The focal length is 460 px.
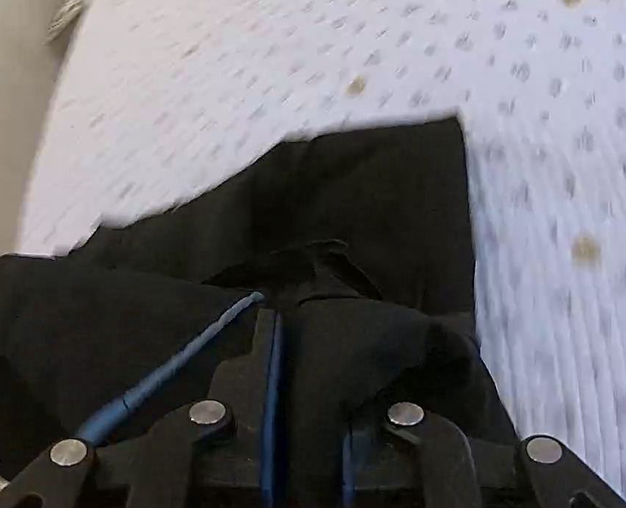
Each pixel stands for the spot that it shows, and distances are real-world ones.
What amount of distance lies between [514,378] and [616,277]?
8.8 cm

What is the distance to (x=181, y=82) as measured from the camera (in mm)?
552

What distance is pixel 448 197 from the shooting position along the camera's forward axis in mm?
284

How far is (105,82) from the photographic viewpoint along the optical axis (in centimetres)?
70.7

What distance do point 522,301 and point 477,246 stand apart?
0.049 metres

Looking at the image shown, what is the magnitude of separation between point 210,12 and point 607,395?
0.648 m

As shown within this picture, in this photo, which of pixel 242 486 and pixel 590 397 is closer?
pixel 242 486

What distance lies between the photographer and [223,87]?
49.4 centimetres

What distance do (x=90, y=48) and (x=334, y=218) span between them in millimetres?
842

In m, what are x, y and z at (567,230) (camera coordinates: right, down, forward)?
(0.161, -0.012, 0.256)

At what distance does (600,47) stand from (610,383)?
23.9 centimetres

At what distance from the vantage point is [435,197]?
283 millimetres

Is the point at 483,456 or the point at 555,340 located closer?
the point at 483,456

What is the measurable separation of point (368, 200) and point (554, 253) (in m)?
0.126

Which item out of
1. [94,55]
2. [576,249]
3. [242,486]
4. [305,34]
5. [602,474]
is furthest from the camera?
[94,55]

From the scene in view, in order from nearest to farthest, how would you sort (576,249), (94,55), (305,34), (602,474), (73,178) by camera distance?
(602,474)
(576,249)
(305,34)
(73,178)
(94,55)

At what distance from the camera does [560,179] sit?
0.266m

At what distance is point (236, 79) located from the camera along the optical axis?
485 millimetres

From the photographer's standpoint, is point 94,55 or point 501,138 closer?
point 501,138

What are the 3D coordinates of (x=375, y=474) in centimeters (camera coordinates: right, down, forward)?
(1.1, 3.7, 7.0)

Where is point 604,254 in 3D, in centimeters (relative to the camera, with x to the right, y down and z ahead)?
(17.9, 0.4, 23.8)

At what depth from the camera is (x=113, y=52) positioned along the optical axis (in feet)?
2.419

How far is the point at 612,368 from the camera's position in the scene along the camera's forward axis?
0.218 m
